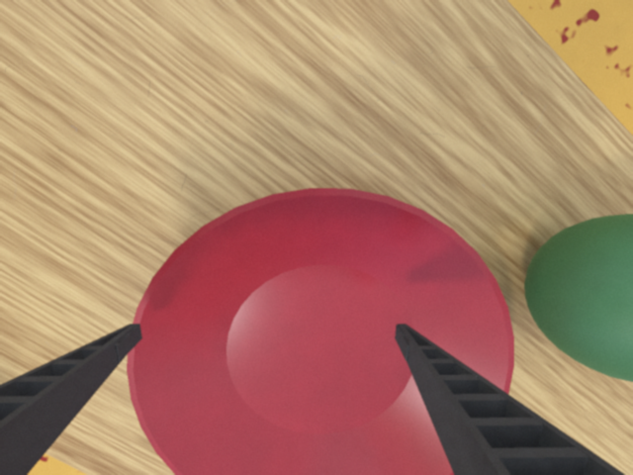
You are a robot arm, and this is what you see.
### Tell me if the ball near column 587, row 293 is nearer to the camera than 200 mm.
Yes

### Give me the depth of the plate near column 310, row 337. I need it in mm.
157 mm

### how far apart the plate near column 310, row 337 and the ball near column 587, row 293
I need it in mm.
120 mm

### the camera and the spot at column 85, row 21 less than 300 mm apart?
Yes

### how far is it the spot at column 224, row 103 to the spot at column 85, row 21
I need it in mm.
65 mm

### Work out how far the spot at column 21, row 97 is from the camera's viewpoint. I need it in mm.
129 mm

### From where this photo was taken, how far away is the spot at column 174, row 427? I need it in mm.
147 mm

